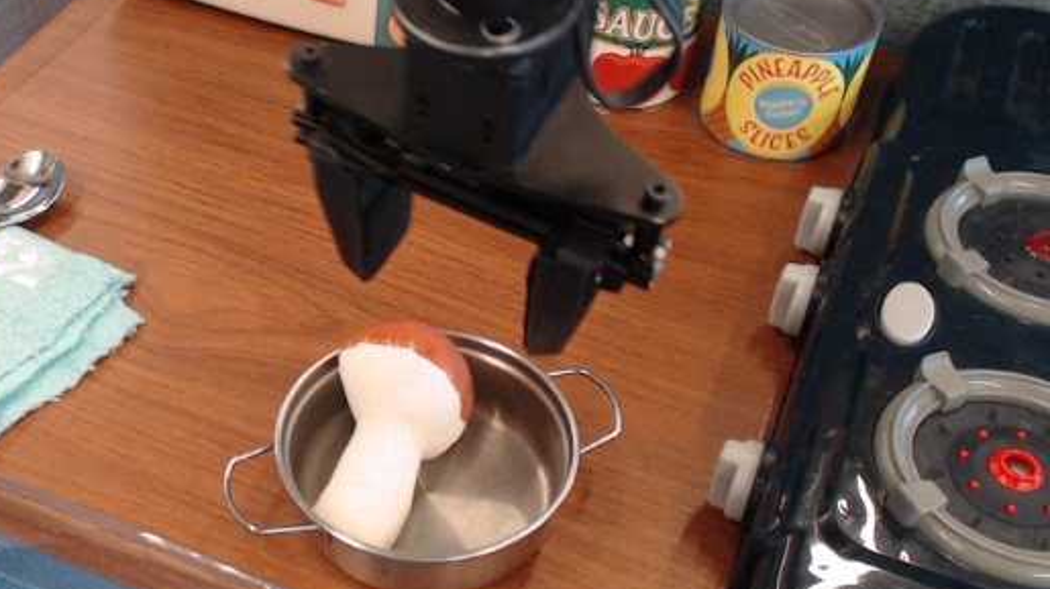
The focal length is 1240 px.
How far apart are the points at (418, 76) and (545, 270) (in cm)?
5.7
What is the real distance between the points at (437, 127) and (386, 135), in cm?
3.5
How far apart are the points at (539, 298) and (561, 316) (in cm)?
0.8
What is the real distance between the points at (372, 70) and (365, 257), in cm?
5.7
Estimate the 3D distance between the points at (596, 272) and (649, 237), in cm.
1.5
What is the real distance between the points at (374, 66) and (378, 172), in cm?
2.9
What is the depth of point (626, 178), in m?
0.282
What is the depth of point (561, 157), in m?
0.286
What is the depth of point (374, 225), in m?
0.333
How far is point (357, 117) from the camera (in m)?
0.308
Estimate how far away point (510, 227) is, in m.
0.308
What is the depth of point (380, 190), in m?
0.326
